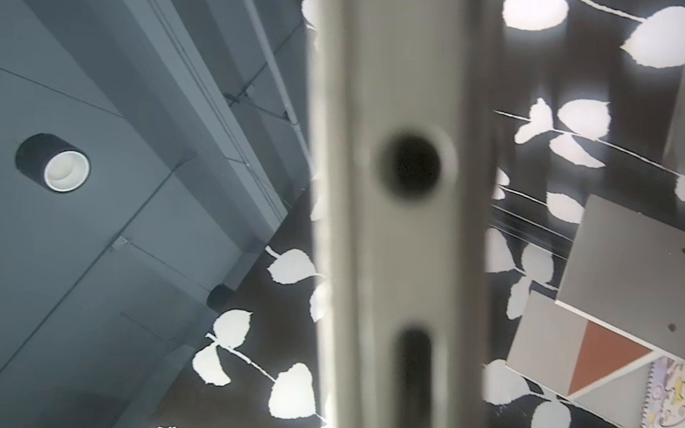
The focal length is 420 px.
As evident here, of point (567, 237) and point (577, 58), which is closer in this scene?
point (577, 58)

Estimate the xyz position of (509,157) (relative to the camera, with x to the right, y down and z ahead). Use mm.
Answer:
(313, -97, 746)

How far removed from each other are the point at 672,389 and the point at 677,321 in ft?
0.852

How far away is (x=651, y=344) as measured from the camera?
404 mm

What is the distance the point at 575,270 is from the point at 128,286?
2.911m

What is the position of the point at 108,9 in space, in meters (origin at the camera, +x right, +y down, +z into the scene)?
(-1.073, -0.899, 2.186)

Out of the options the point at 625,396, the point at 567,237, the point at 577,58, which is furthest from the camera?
the point at 567,237

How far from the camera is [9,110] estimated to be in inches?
83.73

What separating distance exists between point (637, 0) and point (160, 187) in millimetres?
2772

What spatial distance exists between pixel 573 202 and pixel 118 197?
99.11 inches

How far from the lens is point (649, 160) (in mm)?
566

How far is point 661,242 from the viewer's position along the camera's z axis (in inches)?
17.65

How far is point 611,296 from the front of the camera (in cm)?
43.1

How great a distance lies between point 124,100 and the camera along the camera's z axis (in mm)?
2465

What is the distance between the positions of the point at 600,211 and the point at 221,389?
0.724 metres

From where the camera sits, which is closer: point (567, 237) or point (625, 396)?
point (625, 396)

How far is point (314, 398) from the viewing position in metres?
0.819

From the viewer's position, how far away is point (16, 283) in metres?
2.414

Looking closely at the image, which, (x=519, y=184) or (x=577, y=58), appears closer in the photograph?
(x=577, y=58)

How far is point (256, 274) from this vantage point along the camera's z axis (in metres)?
0.941

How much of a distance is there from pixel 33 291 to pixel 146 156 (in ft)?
2.757

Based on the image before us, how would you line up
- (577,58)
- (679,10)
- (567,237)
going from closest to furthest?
(679,10)
(577,58)
(567,237)

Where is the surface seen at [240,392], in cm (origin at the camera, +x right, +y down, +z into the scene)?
(-18.1, 31.2, 84.5)
